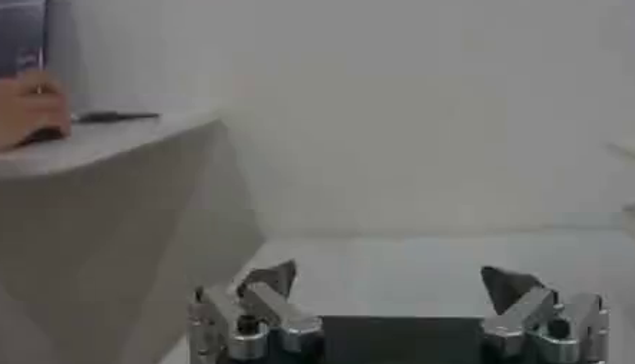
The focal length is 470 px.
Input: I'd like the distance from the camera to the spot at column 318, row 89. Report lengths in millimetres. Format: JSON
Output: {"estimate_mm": 700}
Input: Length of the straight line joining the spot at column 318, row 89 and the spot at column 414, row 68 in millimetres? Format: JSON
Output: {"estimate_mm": 145}
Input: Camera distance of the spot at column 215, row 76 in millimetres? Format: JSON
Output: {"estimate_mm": 730}
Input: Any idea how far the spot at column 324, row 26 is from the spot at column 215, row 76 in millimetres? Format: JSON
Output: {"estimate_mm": 185}
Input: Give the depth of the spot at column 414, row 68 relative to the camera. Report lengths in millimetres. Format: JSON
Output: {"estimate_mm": 658}
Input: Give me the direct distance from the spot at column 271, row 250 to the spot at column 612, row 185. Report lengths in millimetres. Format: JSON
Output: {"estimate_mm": 511}
